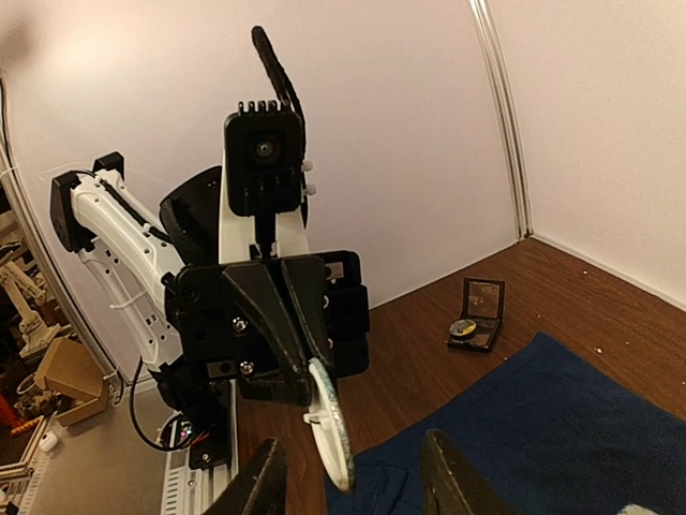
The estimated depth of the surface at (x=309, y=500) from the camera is 0.364 m.
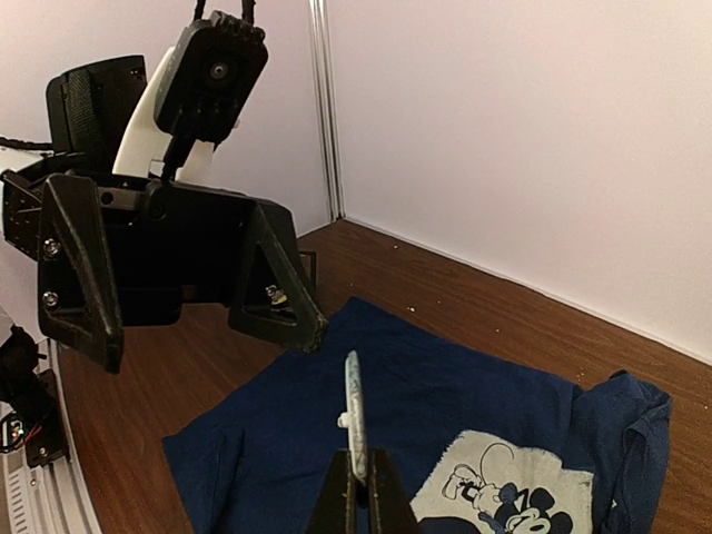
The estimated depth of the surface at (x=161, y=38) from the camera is 0.528 m.
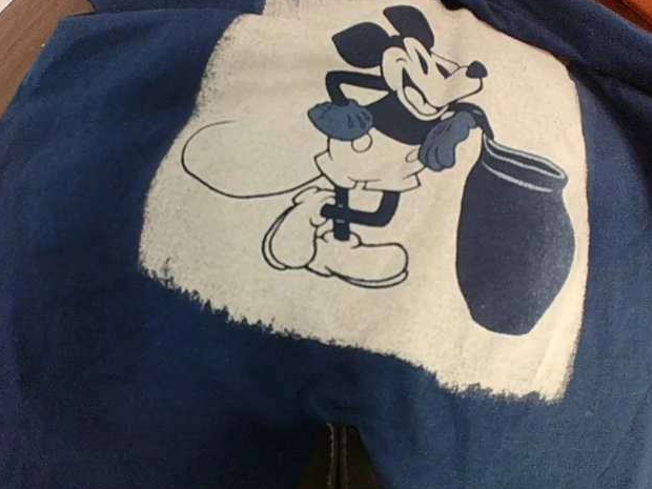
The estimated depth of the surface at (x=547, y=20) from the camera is 0.139 m.
